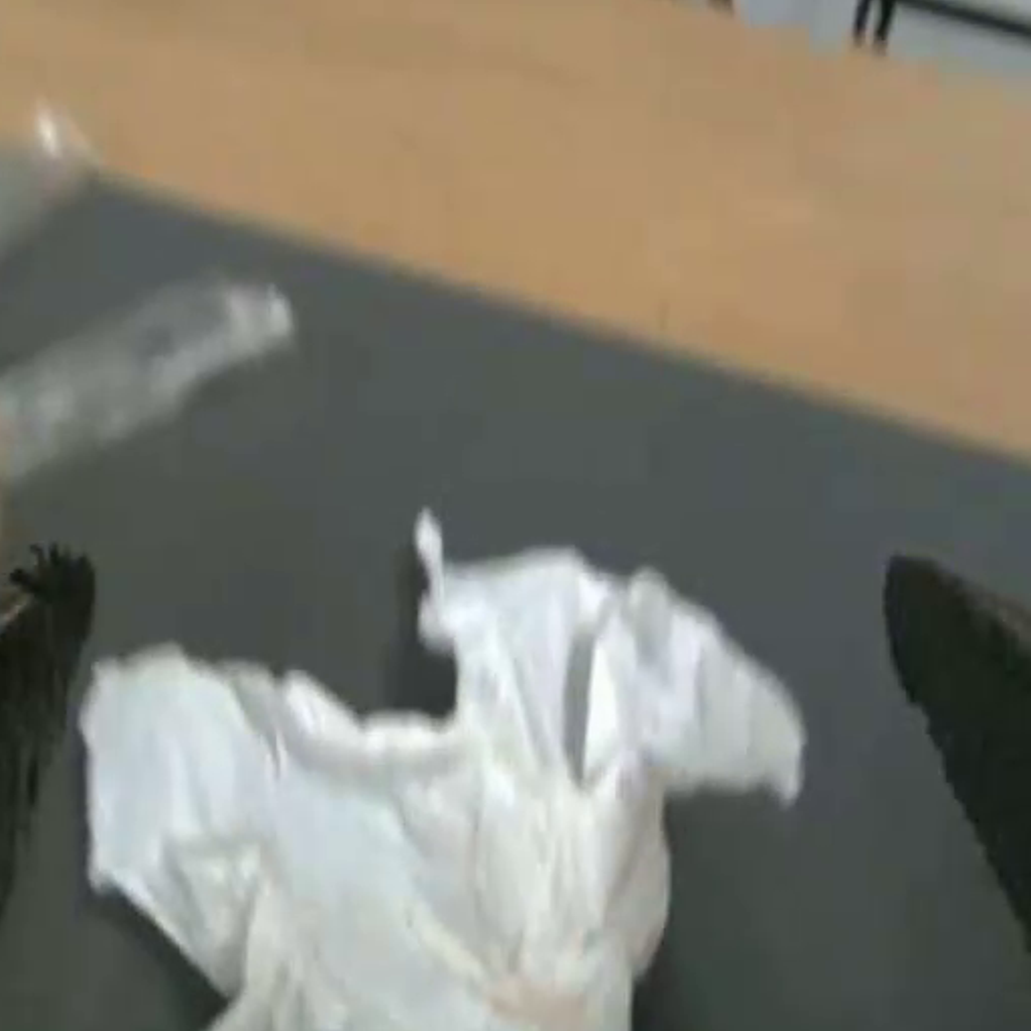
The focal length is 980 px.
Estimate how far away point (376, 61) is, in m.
0.37
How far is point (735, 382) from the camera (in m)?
0.26
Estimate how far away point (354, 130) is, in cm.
33.3
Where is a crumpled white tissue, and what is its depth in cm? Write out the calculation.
Location: (424, 912)
Edges: (88, 870), (668, 900)
Size in pixels = √((668 - 88)² + (900 - 870)²) = 581 px
Physical size ≈ 8.8 cm
Depth = focal length · physical size / size in pixels = 980 · 8.8 / 581 = 14.8 cm
